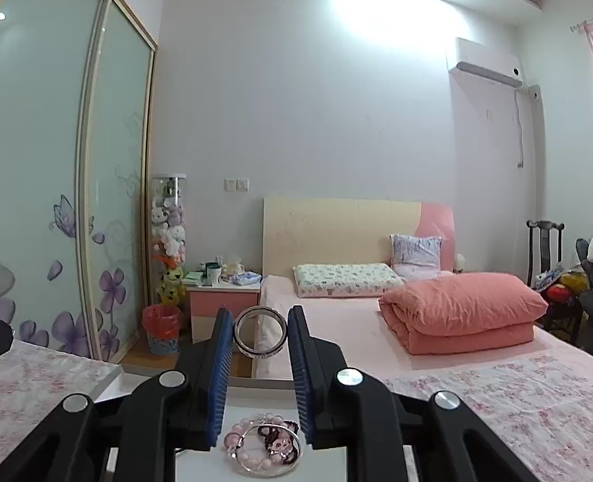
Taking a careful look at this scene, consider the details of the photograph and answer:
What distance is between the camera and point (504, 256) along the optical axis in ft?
8.275

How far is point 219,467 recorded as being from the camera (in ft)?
0.882

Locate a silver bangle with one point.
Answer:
(263,444)

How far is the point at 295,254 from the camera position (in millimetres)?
2254

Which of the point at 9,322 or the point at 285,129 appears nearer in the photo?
the point at 9,322

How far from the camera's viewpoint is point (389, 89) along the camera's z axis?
2276 mm

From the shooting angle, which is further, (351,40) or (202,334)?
(351,40)

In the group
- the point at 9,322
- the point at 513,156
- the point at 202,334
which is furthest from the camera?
the point at 513,156

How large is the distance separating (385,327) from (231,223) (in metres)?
1.337

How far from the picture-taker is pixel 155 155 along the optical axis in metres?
2.178

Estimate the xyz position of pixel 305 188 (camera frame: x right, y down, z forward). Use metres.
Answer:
(0.070, -0.376, 2.302)

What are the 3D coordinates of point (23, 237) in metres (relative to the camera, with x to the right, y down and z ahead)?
(-1.051, -0.009, 0.915)

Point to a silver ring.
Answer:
(261, 338)

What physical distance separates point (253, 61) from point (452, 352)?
2285mm

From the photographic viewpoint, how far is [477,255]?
2.488 meters

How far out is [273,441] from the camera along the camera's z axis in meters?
0.312

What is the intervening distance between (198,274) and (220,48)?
173.2cm

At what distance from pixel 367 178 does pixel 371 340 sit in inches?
54.06

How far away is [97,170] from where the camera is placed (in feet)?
4.808
